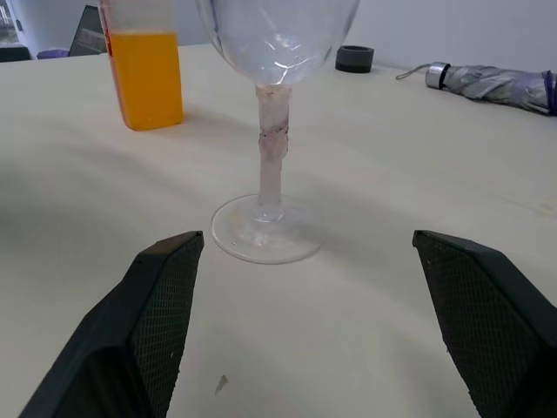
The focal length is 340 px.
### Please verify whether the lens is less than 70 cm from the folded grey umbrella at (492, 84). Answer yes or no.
yes

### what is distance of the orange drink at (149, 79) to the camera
I'd say 31.2 cm.

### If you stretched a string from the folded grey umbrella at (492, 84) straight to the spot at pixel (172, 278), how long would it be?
Close to 51.8 cm.

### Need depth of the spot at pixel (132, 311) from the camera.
I'd estimate 6.2 cm.

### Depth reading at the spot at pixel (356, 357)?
13.0 cm from the camera.

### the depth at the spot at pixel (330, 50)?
Looks like 14.0 cm.

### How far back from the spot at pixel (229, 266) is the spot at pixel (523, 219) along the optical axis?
Something like 5.0 cm.

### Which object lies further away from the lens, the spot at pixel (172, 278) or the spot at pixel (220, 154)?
The spot at pixel (220, 154) is farther.

